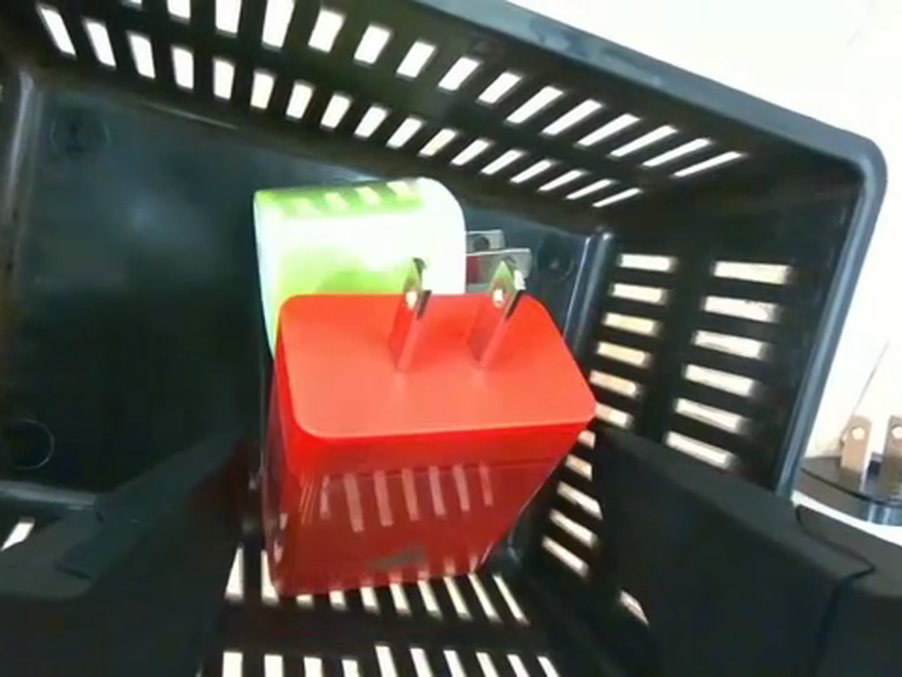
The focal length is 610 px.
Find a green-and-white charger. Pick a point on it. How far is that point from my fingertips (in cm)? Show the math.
Where the fingertips would meet: pixel (426, 450), depth ≈ 11.0 cm
Green-and-white charger: pixel (346, 236), depth ≈ 9.8 cm
Forward = object depth - fingertip depth = 9.8 - 11.0 = -1.2 cm
Right of the fingertips ≈ -1.4 cm
Down from the fingertips ≈ -3.6 cm
Straight-line distance = √(forward² + right² + down²) = √((-1.2)² + (-1.4)² + (-3.6)²) = 4.0 cm
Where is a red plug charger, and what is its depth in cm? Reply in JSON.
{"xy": [412, 442], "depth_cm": 8.2}
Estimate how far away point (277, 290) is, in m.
0.099
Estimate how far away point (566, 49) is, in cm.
8.2
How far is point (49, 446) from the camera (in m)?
0.125
